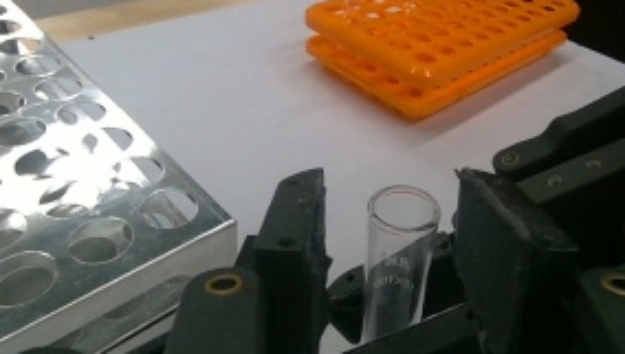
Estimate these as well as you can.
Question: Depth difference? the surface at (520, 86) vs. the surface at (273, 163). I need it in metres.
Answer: about 0.102 m

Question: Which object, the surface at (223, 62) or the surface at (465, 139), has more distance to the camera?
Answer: the surface at (223, 62)

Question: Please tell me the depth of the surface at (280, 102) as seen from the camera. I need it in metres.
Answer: about 0.358 m

